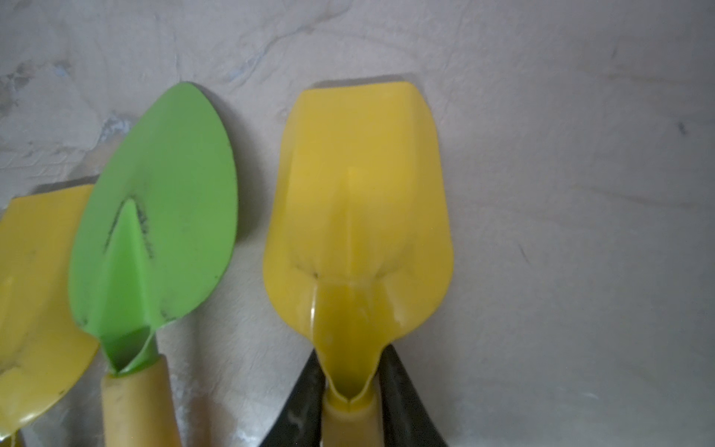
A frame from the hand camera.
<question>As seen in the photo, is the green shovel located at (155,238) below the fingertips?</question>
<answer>no</answer>
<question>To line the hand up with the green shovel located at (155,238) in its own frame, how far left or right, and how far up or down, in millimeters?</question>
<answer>left by 69 millimeters, then up by 45 millimeters</answer>
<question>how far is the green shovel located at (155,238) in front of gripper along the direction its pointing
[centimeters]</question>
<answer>1.2 centimeters</answer>
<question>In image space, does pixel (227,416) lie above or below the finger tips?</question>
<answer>below</answer>
